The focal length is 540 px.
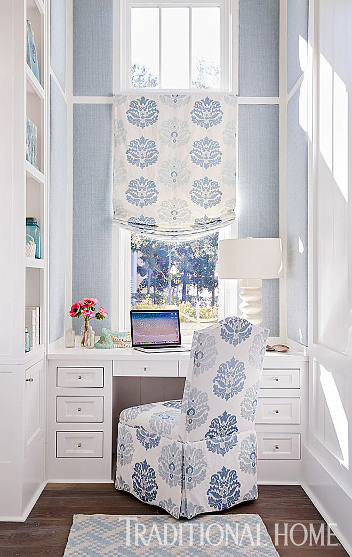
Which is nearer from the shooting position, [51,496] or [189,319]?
[51,496]

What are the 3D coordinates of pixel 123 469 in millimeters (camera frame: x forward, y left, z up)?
(3014, 294, -1064)

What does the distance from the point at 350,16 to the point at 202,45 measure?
164 cm

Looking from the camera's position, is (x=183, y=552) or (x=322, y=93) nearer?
(x=183, y=552)

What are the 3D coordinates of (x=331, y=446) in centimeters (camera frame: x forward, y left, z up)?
(278, -80, -86)

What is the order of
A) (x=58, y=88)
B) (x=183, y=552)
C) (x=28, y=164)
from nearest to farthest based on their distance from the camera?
(x=183, y=552), (x=28, y=164), (x=58, y=88)

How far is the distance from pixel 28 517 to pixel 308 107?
9.06 feet

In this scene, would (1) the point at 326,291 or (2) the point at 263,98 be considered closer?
(1) the point at 326,291

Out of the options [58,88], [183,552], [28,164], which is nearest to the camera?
[183,552]

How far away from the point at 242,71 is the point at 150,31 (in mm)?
739

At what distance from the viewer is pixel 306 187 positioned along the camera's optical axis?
10.7ft

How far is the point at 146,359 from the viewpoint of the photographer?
10.6 feet

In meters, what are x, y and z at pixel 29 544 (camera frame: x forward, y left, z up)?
(2.44, 0.67, -1.21)

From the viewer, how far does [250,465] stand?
289 centimetres

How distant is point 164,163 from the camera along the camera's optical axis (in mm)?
3859

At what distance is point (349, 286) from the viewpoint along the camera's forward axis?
252 centimetres

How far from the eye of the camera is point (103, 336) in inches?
140

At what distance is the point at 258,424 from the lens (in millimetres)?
3234

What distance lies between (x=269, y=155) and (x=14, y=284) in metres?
2.10

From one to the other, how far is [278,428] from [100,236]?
1.78 m

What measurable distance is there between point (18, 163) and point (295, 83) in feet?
6.33

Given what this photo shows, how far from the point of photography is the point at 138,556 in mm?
2338

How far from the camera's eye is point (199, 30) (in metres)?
3.97
